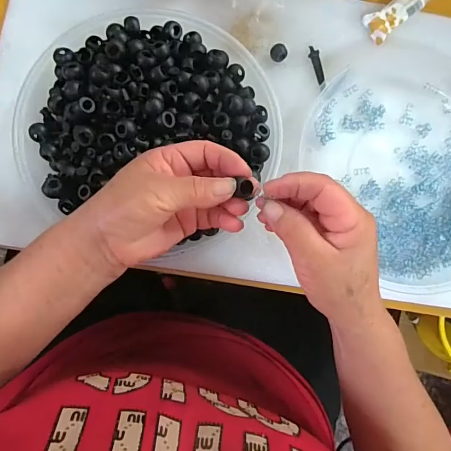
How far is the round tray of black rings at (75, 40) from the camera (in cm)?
35.5
